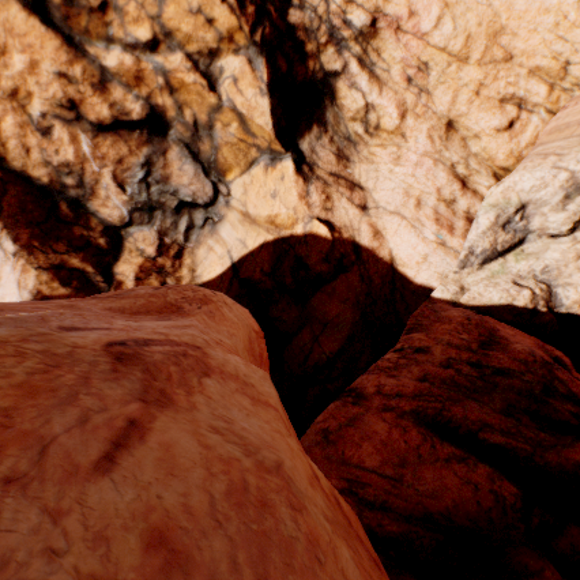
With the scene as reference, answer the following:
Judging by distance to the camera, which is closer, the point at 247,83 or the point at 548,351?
the point at 548,351

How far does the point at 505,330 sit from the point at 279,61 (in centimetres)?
1097

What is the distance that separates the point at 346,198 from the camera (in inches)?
600

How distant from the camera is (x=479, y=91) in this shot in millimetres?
14794

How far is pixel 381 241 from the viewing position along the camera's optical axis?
14.0 meters

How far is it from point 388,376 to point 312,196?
23.8 ft

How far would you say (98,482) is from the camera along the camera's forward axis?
163 centimetres

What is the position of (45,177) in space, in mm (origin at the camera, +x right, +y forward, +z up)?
(-8649, 16171, 4018)

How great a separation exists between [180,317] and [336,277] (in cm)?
828

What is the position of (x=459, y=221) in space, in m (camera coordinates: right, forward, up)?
(5.74, 14.27, 2.32)

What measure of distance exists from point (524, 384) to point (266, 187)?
10.4 m

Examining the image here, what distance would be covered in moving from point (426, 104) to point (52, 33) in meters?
12.1

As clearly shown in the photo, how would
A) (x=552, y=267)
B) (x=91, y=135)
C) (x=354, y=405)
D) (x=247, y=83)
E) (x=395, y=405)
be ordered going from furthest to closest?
(x=91, y=135)
(x=247, y=83)
(x=552, y=267)
(x=354, y=405)
(x=395, y=405)

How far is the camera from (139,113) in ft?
49.9

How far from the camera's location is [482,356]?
30.4ft

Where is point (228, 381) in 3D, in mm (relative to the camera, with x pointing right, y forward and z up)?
(-435, 3189, -661)

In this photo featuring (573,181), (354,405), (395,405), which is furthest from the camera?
(573,181)

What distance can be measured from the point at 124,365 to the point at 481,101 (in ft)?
52.9

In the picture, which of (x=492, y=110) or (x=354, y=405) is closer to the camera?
(x=354, y=405)

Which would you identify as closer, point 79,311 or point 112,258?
point 79,311

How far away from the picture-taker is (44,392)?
6.45ft

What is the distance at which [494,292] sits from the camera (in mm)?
12055

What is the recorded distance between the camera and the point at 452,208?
14371mm
